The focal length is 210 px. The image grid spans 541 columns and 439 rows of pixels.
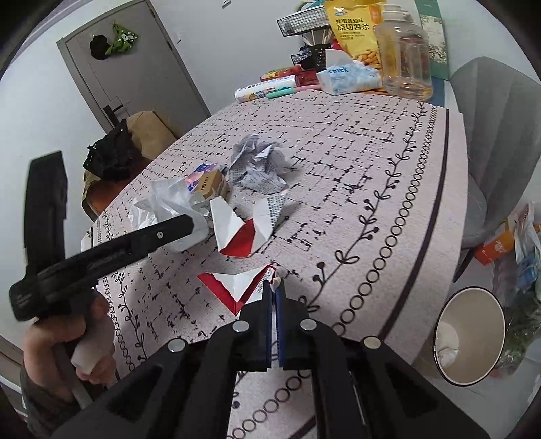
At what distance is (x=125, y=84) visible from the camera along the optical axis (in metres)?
1.109

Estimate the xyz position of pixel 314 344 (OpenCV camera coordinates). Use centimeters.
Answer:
(1.6, 4.1, 6.7)

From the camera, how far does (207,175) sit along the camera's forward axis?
0.264 m

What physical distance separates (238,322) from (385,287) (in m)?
0.116

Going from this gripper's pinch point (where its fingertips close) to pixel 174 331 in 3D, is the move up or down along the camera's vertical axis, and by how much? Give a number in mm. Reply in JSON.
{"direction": "down", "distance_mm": 62}

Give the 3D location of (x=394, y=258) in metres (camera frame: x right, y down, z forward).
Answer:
(0.101, 0.023, 0.148)

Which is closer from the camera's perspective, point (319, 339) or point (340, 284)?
point (319, 339)

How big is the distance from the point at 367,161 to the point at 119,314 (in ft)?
1.234

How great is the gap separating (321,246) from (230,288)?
0.086m

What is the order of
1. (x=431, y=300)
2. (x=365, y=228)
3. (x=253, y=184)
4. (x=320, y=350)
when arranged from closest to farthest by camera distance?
(x=320, y=350), (x=431, y=300), (x=365, y=228), (x=253, y=184)

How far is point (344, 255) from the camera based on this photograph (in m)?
0.166

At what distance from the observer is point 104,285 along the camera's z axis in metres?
0.253

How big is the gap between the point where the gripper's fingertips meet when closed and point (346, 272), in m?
0.066

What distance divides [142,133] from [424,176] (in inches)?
37.09

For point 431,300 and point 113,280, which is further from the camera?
point 113,280

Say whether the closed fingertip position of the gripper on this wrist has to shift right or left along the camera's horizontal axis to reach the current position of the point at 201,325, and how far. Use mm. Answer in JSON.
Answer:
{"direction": "left", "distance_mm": 64}

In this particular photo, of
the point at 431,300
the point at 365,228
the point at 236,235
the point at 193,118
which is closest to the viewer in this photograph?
the point at 431,300

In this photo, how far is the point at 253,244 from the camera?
0.662ft

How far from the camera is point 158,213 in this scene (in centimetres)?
19.8

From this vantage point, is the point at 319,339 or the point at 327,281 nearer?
the point at 319,339

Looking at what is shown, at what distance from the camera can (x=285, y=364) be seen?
0.212 ft

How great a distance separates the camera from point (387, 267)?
0.146 m

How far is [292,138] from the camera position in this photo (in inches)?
12.50

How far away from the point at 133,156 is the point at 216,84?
4.010ft

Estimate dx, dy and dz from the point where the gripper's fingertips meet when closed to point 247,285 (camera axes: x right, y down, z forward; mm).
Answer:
(-19, 5, 22)

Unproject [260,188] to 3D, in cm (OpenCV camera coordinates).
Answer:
(-1.3, -5.0, 24.2)

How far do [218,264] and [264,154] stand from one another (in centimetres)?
12.0
